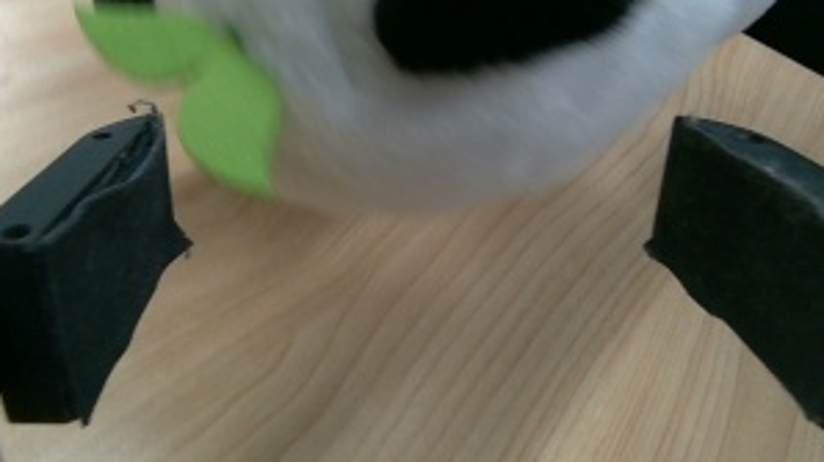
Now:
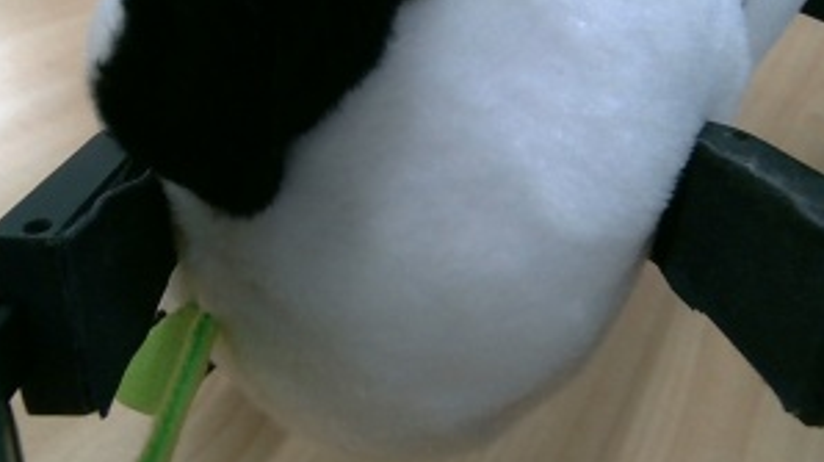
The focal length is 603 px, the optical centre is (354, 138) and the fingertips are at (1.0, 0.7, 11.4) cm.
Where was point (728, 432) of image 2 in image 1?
[768, 447]
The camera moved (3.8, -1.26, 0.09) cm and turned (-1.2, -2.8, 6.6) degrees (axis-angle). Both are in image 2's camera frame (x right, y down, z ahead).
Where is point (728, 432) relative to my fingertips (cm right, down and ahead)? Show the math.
Match in image 1: (768, 447)
Lens distortion: small
Corrected for the turn = (768, 447) rotated by (1.2, 2.8, -6.6) degrees = (842, 390)
Parallax in x = 842 - 728 = 114 px
Pixels from centre = 842 - 354 = 488 px
Depth = (focal length * move right - pixels from centre * move ahead) / parallax = (603 * 3.8 - 488 * 0.09) / 114 = (2291.4 - 43.92) / 114 = 2247.48 / 114 = 19.7 cm
Right of the camera: about 12.4 cm
Down from the camera: about 9.7 cm
From the fingertips = (right, down, depth) - fingertips = (12.4, 9.7, 19.7) - (1.0, 0.7, 11.4) = (11.4, 9.0, 8.3) cm
Between the fingers? no
